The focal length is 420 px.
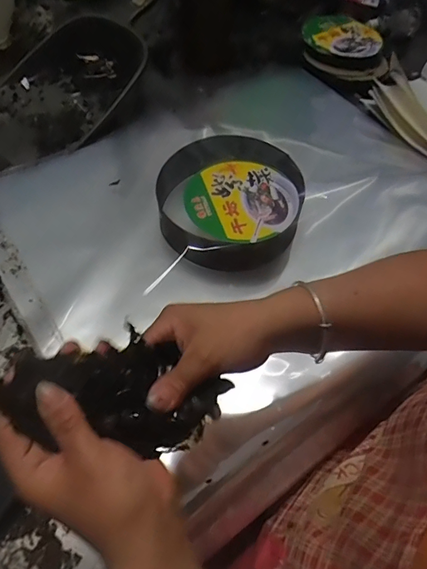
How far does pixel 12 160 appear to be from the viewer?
0.64 m

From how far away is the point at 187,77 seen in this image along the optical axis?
0.78 meters

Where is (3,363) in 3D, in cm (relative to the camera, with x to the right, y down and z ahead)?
(-22.7, 8.5, 47.3)

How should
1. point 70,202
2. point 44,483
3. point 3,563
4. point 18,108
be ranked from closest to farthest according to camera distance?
point 44,483
point 3,563
point 70,202
point 18,108

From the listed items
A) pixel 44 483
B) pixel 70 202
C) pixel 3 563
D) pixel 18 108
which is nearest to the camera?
pixel 44 483

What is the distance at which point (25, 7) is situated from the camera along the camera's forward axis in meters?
0.86

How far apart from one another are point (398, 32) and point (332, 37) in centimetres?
17.3

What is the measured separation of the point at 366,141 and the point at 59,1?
0.69 metres

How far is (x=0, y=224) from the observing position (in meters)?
0.57

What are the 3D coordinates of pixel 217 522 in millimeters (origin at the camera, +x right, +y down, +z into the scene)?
(5, 238, 437)

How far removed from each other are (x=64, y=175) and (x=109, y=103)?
165 millimetres

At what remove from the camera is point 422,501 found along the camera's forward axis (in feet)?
0.74

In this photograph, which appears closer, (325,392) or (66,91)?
(325,392)

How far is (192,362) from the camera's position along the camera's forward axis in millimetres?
306

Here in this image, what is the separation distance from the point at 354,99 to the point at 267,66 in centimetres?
18.2

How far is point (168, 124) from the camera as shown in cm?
63.0

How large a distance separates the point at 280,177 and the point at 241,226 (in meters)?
0.10

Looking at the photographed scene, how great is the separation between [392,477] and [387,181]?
0.46 metres

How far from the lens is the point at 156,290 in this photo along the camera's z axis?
1.681 ft

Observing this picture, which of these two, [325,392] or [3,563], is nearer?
[3,563]

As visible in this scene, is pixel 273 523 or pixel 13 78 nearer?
pixel 273 523

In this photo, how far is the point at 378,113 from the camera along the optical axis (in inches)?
26.09

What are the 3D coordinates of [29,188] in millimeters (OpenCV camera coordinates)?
(-261, -138, 608)
